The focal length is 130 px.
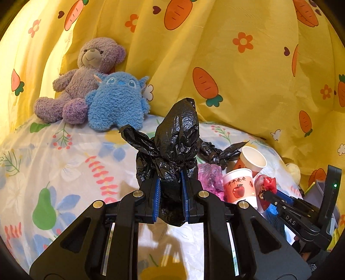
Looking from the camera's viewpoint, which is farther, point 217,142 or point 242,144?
point 217,142

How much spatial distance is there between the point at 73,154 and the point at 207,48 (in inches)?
19.68

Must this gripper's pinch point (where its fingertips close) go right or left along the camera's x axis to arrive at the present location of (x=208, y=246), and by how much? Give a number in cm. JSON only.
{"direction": "right", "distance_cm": 1.8}

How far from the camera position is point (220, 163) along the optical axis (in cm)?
28.5

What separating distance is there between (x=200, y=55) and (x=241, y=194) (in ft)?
1.372

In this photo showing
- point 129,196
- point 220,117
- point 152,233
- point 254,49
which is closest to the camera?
point 129,196

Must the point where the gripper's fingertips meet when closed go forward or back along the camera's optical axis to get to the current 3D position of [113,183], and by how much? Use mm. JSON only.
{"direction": "forward", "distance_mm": 86}

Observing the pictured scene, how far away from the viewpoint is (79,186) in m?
0.184

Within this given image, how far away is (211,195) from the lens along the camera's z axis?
73 mm

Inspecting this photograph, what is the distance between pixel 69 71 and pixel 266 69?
2.345 feet

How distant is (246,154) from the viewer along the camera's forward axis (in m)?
0.258

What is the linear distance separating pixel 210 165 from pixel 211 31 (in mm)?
423

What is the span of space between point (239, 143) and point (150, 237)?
0.297m

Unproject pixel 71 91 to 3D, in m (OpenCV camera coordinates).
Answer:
(-0.371, -0.168, 0.361)

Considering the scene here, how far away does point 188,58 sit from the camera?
1.004ft

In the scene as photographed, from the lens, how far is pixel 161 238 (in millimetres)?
153

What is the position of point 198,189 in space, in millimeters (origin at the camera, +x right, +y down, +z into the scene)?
(19, 36, 83)

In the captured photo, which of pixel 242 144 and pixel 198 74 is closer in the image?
pixel 242 144

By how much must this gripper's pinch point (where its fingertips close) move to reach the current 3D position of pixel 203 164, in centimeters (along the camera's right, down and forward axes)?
(5.9, 1.4, 9.8)

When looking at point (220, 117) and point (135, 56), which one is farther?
point (220, 117)

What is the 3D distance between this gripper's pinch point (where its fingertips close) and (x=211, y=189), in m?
0.107

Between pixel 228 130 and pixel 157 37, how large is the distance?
0.417 metres

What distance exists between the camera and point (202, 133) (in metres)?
0.425

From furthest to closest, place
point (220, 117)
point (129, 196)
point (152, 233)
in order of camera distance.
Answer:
point (220, 117), point (152, 233), point (129, 196)

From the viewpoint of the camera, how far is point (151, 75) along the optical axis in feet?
1.342

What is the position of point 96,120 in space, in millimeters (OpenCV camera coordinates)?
(-194, -44, 304)

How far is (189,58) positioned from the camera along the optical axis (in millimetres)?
306
